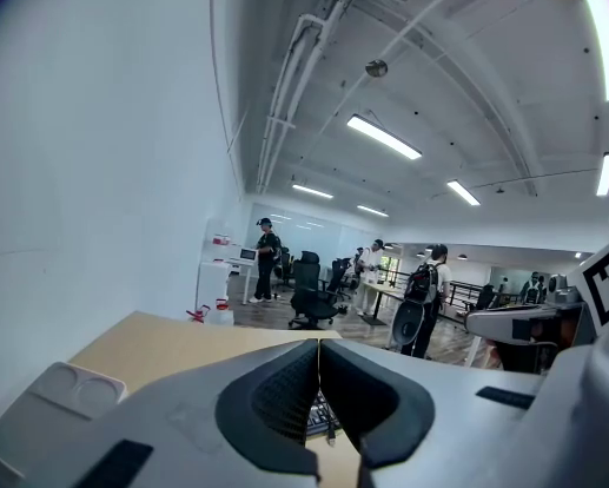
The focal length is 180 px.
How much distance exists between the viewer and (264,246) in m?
3.272

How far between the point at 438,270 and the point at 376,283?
2087 millimetres

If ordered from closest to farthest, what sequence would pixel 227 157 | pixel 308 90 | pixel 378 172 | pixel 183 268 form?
pixel 183 268
pixel 227 157
pixel 308 90
pixel 378 172

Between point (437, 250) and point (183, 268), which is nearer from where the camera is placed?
point (183, 268)

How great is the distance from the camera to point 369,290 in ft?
11.140

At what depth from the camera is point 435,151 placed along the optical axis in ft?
9.228

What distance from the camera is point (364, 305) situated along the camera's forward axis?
3453mm

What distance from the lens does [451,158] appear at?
2777 millimetres

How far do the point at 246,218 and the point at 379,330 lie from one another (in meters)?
4.192

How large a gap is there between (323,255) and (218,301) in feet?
12.240

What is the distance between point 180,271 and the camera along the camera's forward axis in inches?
46.45

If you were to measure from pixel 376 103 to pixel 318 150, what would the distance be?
1.964 meters

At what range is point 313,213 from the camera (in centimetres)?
496.1

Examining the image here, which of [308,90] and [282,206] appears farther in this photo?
[282,206]

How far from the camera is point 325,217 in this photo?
499.6cm

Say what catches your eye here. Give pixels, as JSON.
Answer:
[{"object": "grey tray", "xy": [53, 406]}]

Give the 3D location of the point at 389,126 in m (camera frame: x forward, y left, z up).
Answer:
(2.679, -1.487, 2.126)

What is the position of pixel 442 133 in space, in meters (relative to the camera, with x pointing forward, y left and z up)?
(2.324, -2.358, 1.962)
